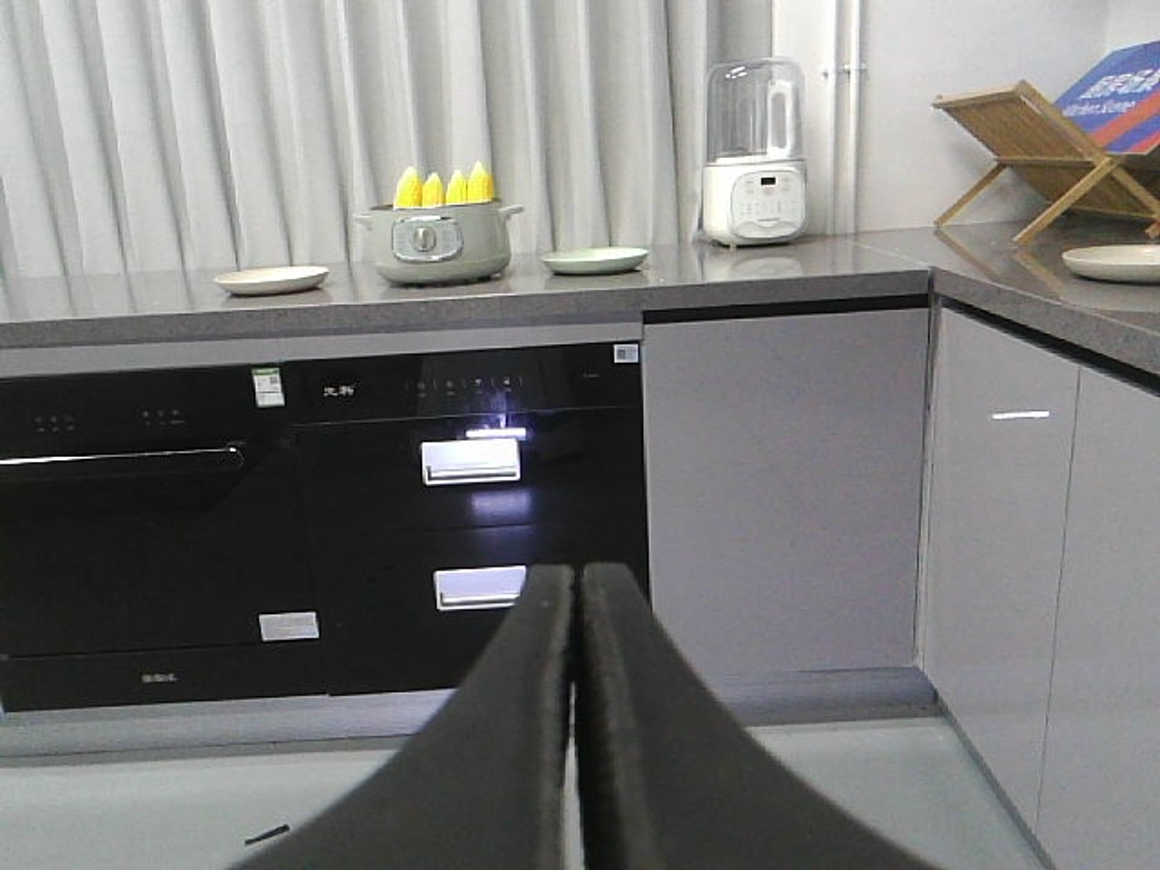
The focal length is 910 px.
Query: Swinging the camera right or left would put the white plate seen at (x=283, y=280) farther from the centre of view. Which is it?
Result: Right
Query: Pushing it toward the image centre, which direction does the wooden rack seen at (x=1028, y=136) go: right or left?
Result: Left
